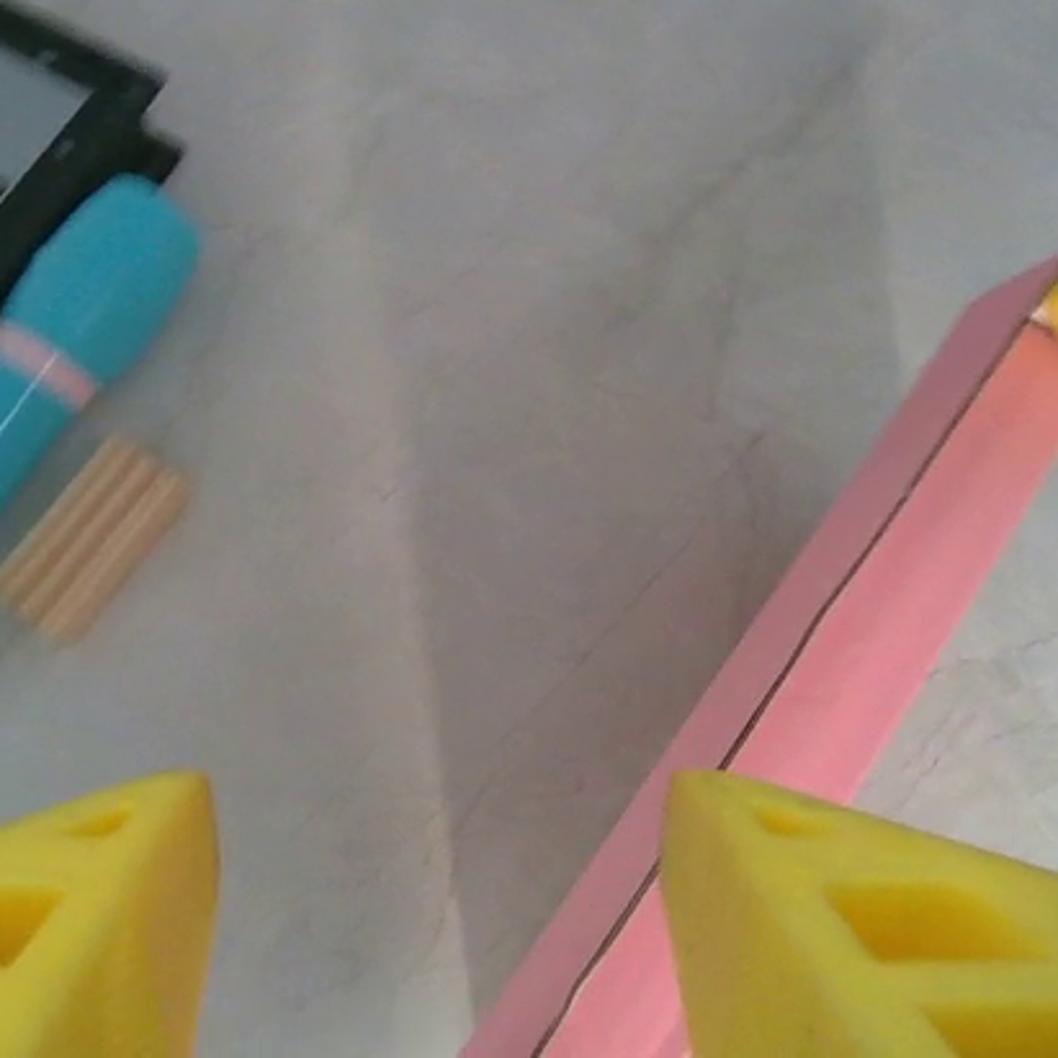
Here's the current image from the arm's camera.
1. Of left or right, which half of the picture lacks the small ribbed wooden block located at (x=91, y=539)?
Right.
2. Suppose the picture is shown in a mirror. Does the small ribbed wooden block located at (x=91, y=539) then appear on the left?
No.
